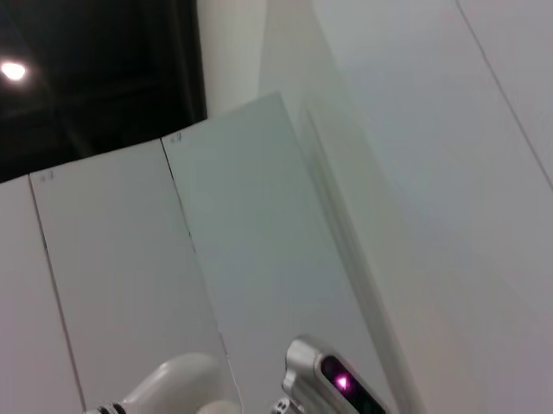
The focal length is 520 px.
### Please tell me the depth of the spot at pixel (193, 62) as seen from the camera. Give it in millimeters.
The camera is 3170 millimeters from the spot at pixel (193, 62).

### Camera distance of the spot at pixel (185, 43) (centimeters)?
It's roughly 304.7 centimeters from the lens.

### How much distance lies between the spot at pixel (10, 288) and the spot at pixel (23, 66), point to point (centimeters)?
Roughly 279.5 centimeters in a straight line.

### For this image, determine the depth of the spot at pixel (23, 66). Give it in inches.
That's 144.6 inches.

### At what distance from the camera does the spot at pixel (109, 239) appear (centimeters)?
Looks like 141.9 centimeters.

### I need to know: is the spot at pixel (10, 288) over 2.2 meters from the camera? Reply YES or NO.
NO.

